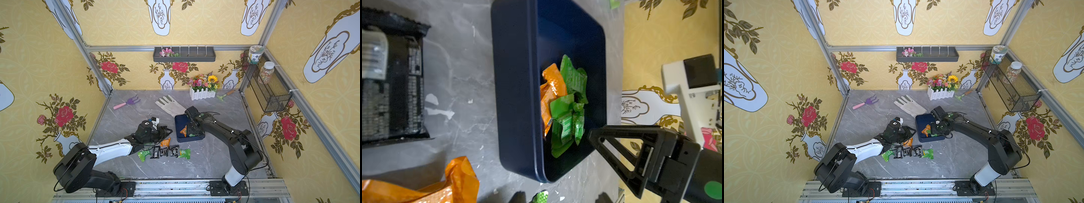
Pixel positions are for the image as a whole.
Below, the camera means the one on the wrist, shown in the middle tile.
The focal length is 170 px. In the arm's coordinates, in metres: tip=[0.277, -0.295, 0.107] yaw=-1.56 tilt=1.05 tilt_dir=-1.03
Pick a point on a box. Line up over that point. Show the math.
Box: at (514, 65)
Going straight down, the gripper lands at: (463, 165)
Gap right in the picture ≈ 0.033 m
Gap up in the picture ≈ 0.087 m
Picture right, in the arm's axes = (cos(yaw), sin(yaw)) = (cos(-1.56), sin(-1.56)) = (0.011, -1.000)
Picture up, in the arm's axes = (-sin(yaw), cos(yaw)) = (1.000, 0.011)
Move = gap right · picture right + gap up · picture up = 0.033 · (0.011, -1.000) + 0.087 · (1.000, 0.011) = (0.087, -0.032) m
Goal = tip + move = (0.277, -0.295) + (0.087, -0.032) = (0.364, -0.327) m
Distance to move = √(0.087² + (-0.032)²) = 0.093 m
Lined up already (within 0.02 m)? 0.093 ≥ 0.02, so no
